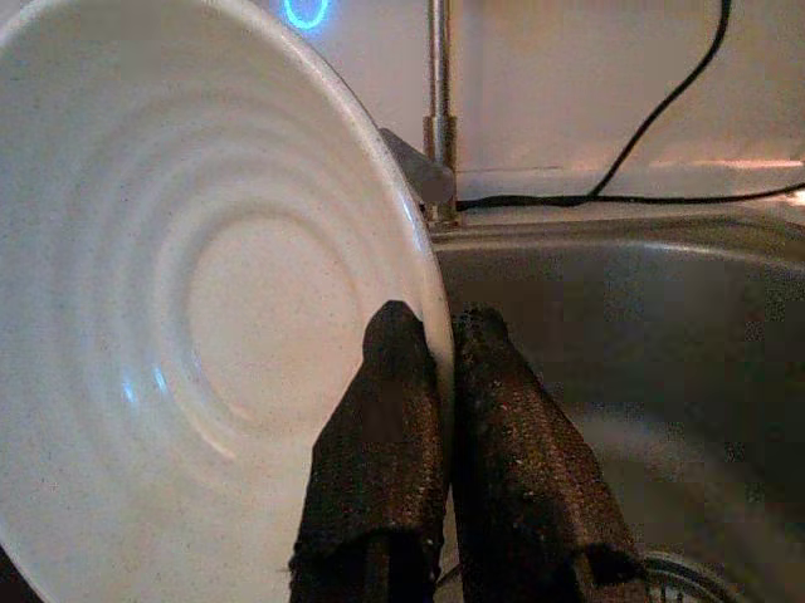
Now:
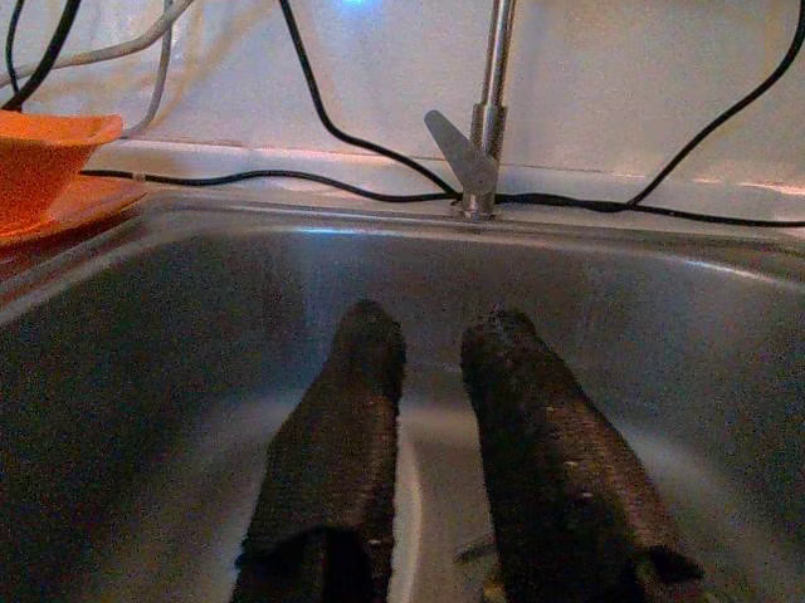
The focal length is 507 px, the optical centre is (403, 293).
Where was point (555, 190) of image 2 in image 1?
[515, 191]
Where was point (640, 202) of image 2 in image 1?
[600, 193]
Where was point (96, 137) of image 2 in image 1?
hidden
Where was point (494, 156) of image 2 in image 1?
[449, 165]
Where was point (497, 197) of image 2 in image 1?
[458, 204]
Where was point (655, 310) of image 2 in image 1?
[624, 296]
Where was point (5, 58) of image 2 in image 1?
out of view
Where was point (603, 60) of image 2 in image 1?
[544, 62]
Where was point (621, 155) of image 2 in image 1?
[576, 149]
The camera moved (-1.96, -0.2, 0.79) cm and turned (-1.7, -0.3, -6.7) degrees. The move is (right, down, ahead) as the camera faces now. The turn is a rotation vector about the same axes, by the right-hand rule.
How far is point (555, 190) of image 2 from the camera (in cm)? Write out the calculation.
In image 1: (515, 191)
Lens distortion: small
With the camera's turn undone = (515, 191) rotated by (1.7, 0.3, 6.7) degrees = (531, 189)
Disparity in x = 531 - 555 = -24 px
Pixels from centre = 531 - 403 = 128 px
Depth = (focal length × move right - pixels from centre × move ahead) / disparity = (507 × (-1.96) - 128 × 0.79) / (-24) = (-993.72 - 101.12) / (-24) = -1094.84 / (-24) = 45.6 cm
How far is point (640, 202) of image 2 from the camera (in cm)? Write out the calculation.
In image 1: (600, 193)
Lens distortion: small
With the camera's turn undone = (600, 193) rotated by (1.7, 0.3, 6.7) degrees = (615, 201)
Disparity in x = 615 - 640 = -25 px
Pixels from centre = 615 - 403 = 212 px
Depth = (focal length × move right - pixels from centre × move ahead) / disparity = (507 × (-1.96) - 212 × 0.79) / (-25) = (-993.72 - 167.48) / (-25) = -1161.2 / (-25) = 46.4 cm
